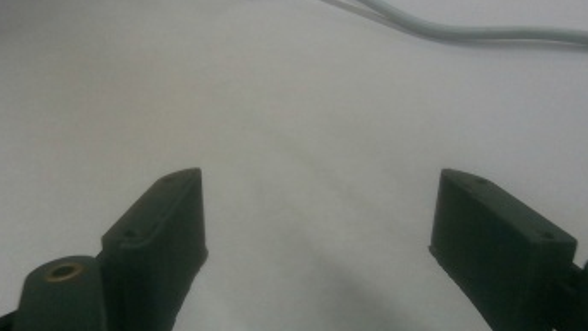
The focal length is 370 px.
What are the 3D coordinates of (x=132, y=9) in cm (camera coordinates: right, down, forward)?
(-11.4, -11.1, 26.0)

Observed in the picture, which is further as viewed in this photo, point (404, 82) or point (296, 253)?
point (404, 82)

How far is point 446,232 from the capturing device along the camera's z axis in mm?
92

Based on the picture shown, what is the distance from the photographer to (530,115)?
0.619ft

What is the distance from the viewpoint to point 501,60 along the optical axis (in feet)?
0.690

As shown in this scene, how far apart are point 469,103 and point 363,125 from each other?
0.057 m

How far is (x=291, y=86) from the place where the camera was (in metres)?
0.208

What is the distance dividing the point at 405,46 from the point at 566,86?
0.282ft

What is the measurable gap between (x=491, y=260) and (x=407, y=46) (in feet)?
0.562

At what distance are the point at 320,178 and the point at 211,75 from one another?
0.094 metres

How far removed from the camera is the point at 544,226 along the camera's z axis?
70 millimetres

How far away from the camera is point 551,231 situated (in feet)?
0.225

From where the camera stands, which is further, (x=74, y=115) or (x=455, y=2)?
(x=455, y=2)

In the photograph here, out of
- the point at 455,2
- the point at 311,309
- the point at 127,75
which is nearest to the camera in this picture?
the point at 311,309

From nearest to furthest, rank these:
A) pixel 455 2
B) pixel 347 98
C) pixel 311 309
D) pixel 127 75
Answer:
1. pixel 311 309
2. pixel 347 98
3. pixel 127 75
4. pixel 455 2

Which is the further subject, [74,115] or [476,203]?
[74,115]

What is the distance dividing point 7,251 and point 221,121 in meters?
0.113

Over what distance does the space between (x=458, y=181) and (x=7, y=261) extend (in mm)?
182

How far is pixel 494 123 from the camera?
186mm

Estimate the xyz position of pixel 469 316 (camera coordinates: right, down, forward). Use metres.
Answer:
(0.065, 0.056, 0.138)

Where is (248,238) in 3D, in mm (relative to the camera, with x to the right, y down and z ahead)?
(-20, 31, 159)

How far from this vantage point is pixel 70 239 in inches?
6.39

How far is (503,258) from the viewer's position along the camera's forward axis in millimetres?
74
